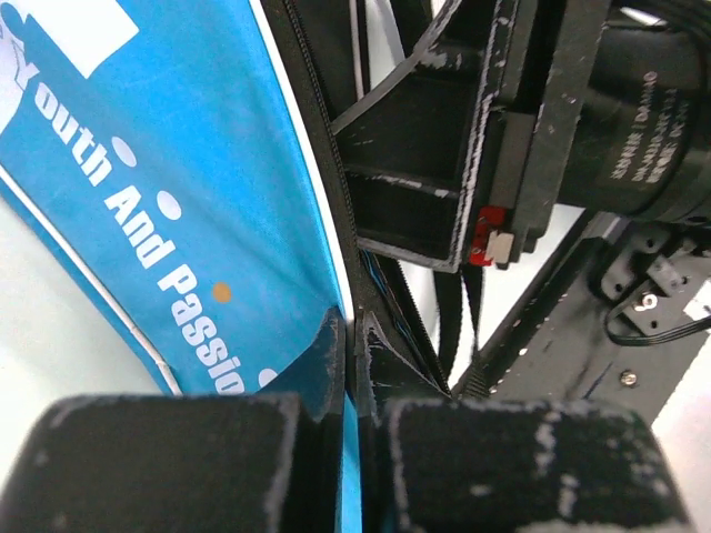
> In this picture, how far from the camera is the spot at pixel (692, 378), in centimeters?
31.3 centimeters
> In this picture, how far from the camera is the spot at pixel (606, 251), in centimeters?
29.8 centimeters
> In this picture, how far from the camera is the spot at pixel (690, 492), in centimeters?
31.7 centimeters
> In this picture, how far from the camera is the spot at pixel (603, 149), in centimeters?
12.6 centimeters
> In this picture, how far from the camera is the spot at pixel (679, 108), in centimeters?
12.0 centimeters
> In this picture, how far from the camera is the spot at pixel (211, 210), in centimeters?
16.6 centimeters
